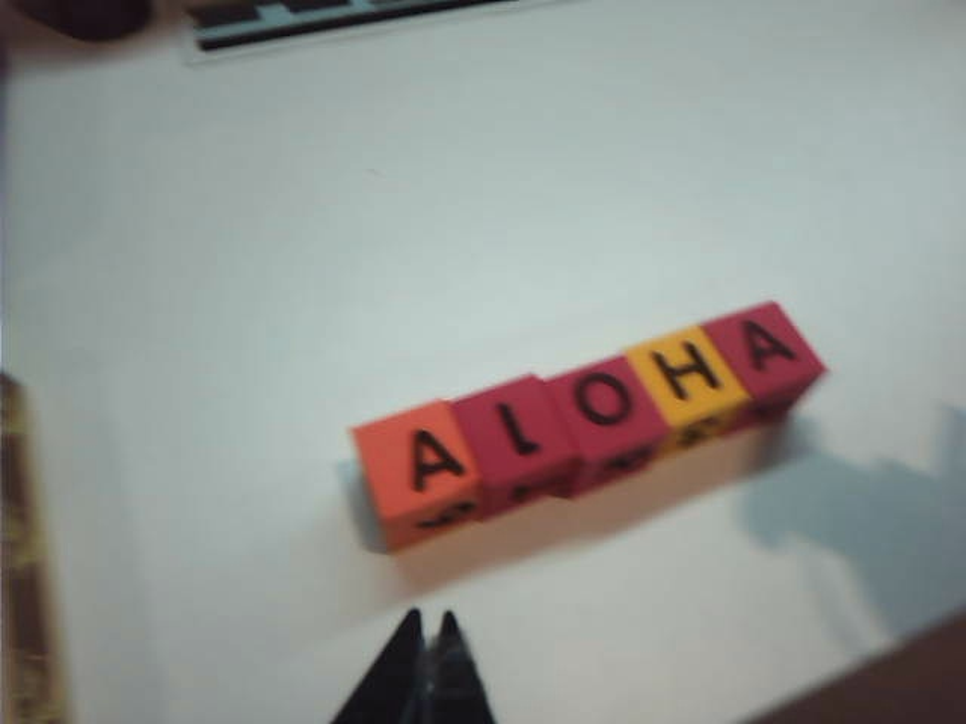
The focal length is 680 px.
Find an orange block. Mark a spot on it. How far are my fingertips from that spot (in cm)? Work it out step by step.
Where the fingertips would meet: pixel (429, 638), depth ≈ 9.5 cm
Orange block: pixel (414, 451), depth ≈ 33.7 cm
Ahead = object depth - fingertip depth = 33.7 - 9.5 = 24.2 cm
Right of the fingertips ≈ -3.1 cm
Down from the fingertips ≈ 0.6 cm
Total distance = √(ahead² + right² + down²) = √(24.2² + (-3.1)² + 0.6²) = 24.4 cm
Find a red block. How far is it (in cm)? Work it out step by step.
Location: (510, 426)
Edge pixels: (493, 388), (533, 499)
Size in the image = √((533 - 493)² + (499 - 388)²) = 118 px
True size ≈ 6.4 cm
Distance = focal length · true size / size in the image = 680 · 6.4 / 118 = 36.9 cm
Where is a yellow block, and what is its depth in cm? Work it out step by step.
Location: (699, 395)
Edge pixels: (673, 333), (709, 436)
Size in the image = √((709 - 673)² + (436 - 333)²) = 109 px
True size ≈ 6.2 cm
Distance = focal length · true size / size in the image = 680 · 6.2 / 109 = 38.7 cm
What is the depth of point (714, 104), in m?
0.58
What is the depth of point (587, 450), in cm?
34.4
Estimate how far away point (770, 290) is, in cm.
47.5
